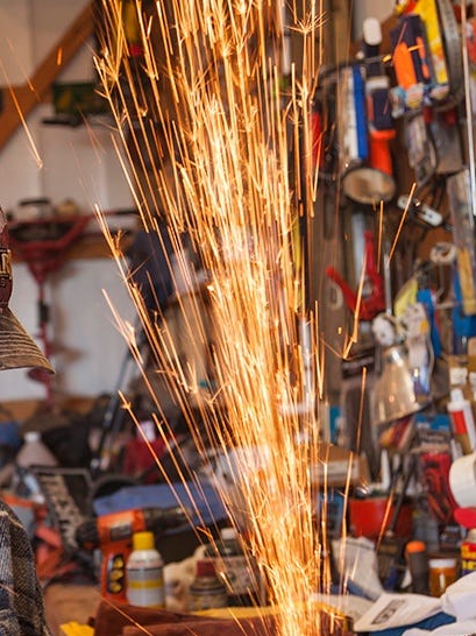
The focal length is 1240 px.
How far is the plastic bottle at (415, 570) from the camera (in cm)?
328.1
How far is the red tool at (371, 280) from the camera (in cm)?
406.6
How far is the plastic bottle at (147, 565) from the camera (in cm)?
365.4
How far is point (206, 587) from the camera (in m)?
3.635
